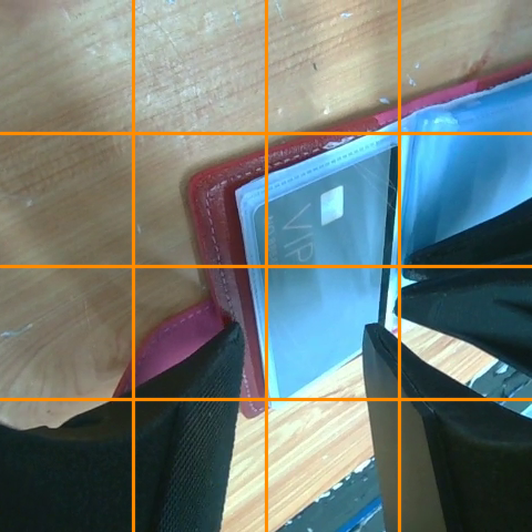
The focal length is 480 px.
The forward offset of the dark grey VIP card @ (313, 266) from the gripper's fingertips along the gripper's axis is 1.7 cm.
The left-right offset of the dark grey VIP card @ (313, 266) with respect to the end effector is 0.3 cm right.
